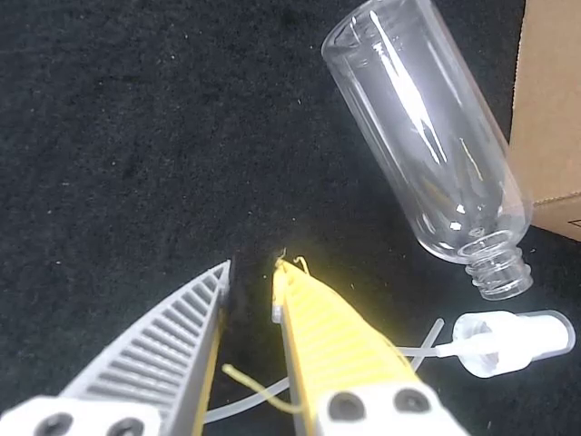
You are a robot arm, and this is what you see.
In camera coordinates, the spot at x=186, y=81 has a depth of 16.2 centimeters.
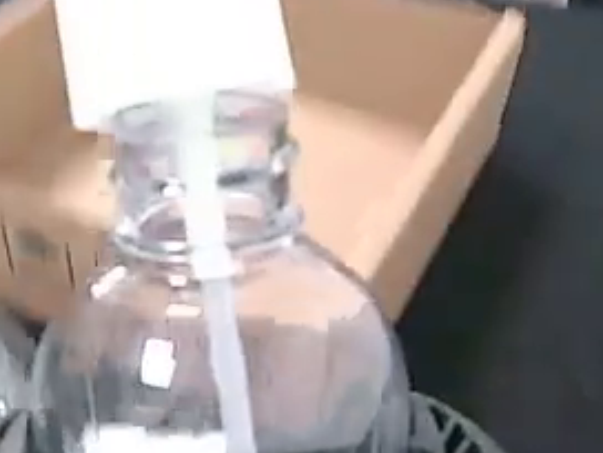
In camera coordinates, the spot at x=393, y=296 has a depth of 27.4 centimeters.
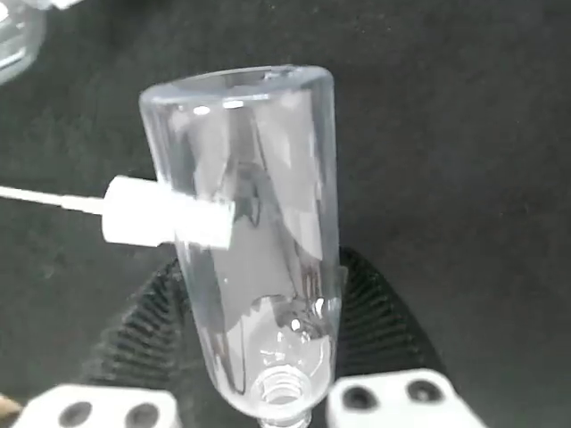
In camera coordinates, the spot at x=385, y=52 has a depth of 12.1 centimeters.
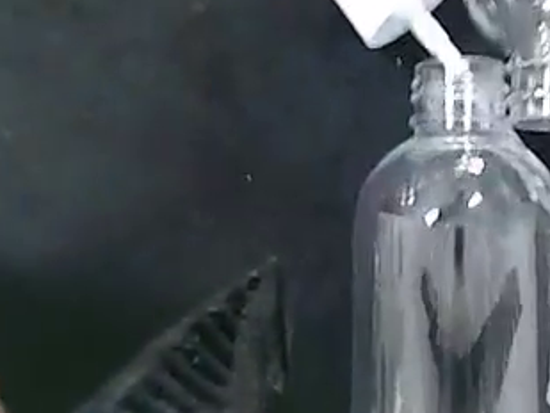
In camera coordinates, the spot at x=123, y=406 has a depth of 10.2 centimeters.
